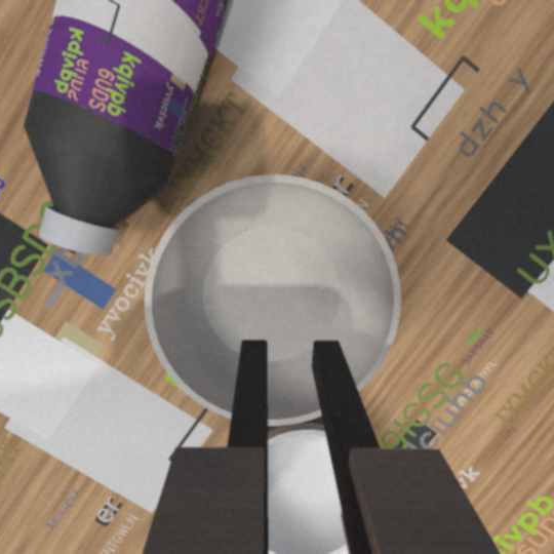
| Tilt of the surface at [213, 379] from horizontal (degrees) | 55 |
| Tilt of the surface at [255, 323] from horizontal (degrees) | 0 |
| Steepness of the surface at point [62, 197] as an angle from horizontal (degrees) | 33 |
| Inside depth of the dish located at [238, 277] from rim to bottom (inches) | 1.1 |
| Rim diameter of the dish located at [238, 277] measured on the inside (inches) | 4.7 |
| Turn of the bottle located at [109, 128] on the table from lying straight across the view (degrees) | 68 |
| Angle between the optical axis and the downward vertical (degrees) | 9 |
